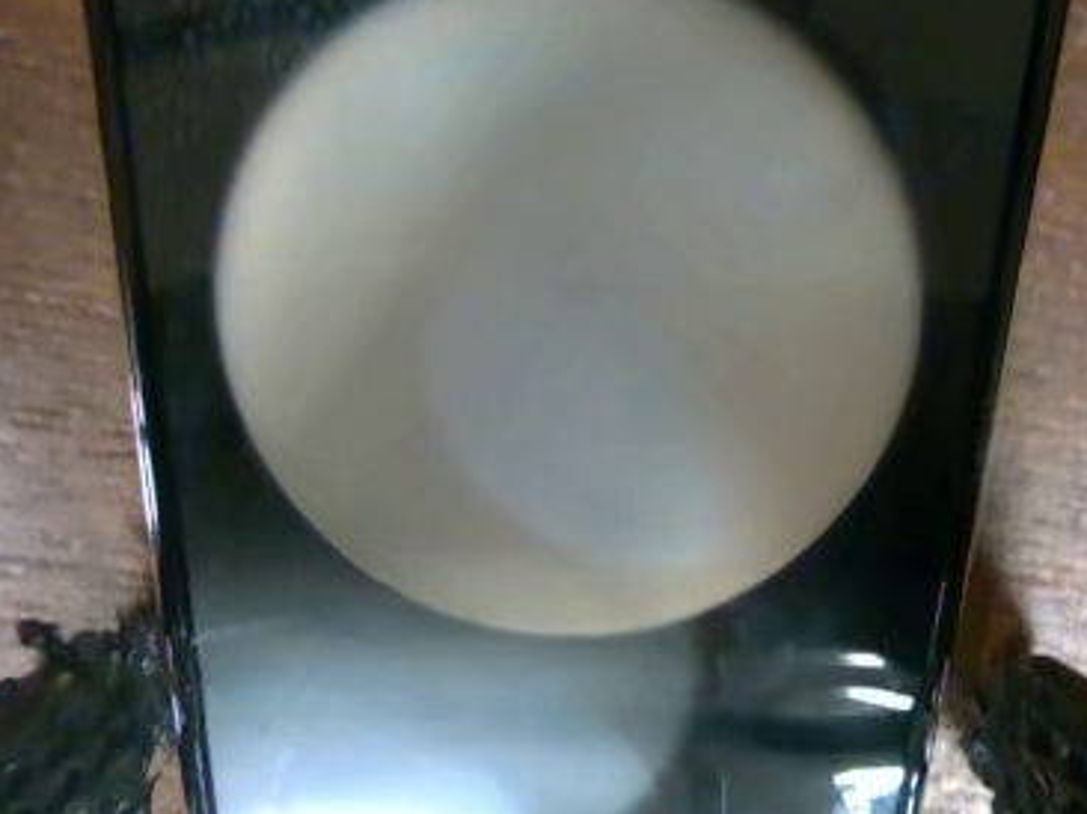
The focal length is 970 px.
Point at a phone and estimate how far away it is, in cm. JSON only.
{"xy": [565, 357], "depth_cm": 8.4}
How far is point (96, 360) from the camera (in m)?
0.088
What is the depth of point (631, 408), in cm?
8.5
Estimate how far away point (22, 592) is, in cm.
9.5
